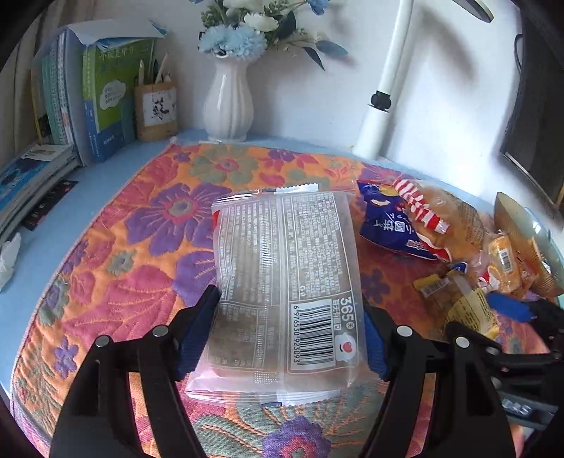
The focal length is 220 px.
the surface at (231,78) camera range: 28.4 cm
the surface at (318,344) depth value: 8.8 cm
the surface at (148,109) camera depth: 30.8 cm
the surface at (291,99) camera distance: 37.0 cm
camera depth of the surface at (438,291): 15.4 cm
